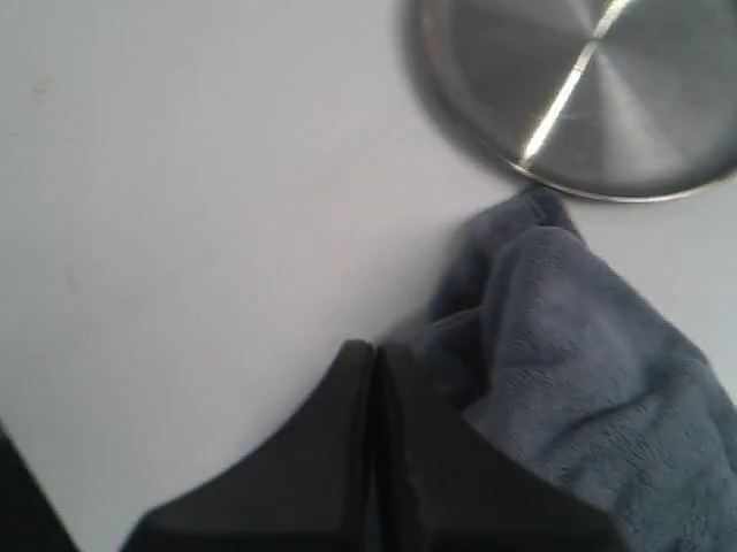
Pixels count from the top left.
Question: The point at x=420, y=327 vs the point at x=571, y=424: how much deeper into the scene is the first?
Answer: 0.123 meters

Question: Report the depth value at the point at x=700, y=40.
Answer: 0.413 meters

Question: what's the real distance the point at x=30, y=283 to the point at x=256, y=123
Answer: 0.178 meters

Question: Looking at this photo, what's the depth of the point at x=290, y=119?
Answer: 0.395 meters

